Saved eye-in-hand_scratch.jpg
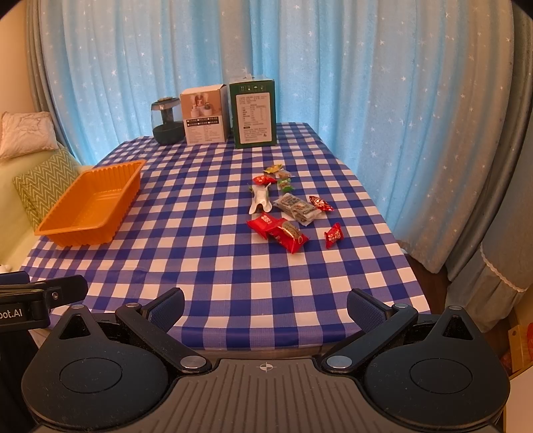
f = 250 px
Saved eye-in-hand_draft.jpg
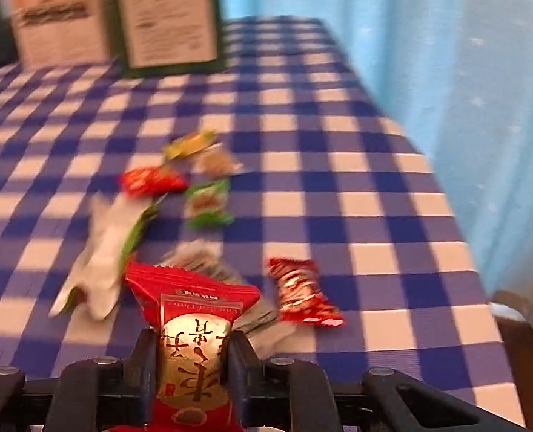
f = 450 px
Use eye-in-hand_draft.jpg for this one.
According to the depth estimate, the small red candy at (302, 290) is 10 in from the camera.
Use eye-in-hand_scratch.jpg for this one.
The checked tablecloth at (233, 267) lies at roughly 15 in from the camera.
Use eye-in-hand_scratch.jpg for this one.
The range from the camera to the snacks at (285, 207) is 18 in.
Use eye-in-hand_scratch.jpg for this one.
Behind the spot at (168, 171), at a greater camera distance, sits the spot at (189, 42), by 6 in.
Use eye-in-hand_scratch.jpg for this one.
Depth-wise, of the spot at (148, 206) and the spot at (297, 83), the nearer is the spot at (148, 206).
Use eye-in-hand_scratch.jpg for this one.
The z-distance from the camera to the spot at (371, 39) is 26 in.
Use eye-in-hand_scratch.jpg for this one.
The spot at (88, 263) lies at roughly 15 in from the camera.
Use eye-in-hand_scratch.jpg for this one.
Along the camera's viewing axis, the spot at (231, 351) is 11 in out.
